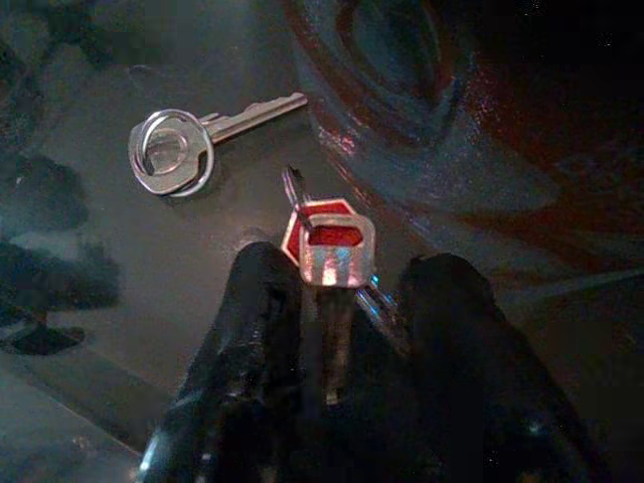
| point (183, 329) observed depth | 0.119 m |
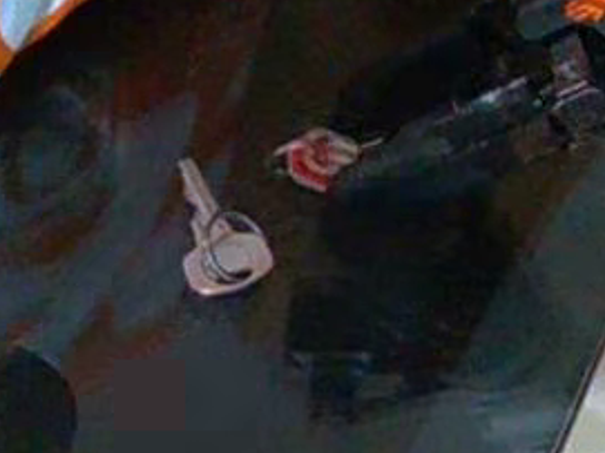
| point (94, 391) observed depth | 0.263 m |
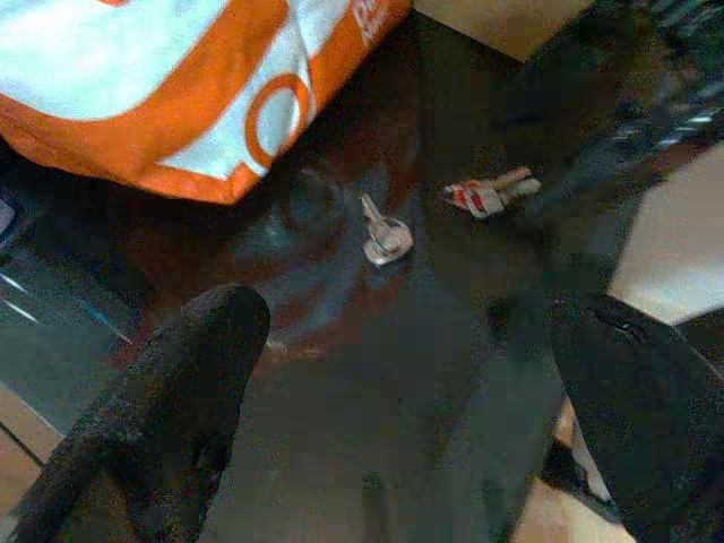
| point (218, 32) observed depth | 0.238 m |
